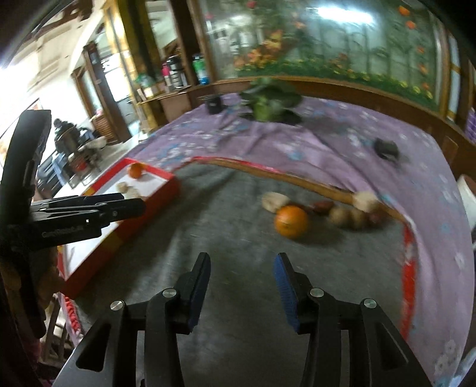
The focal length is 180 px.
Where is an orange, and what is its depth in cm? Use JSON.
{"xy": [291, 222], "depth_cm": 17.7}
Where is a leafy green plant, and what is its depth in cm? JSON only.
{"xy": [270, 98], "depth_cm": 35.6}
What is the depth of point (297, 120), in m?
0.393
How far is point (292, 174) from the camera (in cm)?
25.7
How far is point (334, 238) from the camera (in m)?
0.184
